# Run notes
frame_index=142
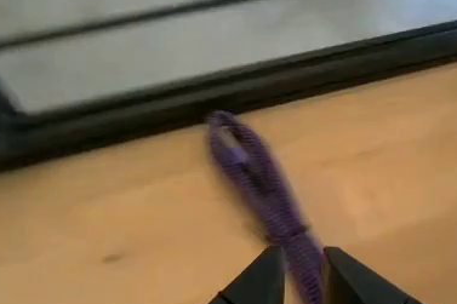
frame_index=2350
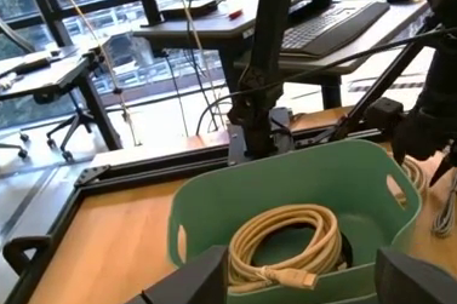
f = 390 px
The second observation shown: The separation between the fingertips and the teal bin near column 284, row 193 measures forty-three centimetres.
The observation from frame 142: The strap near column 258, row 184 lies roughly eleven centimetres from the fingertips.
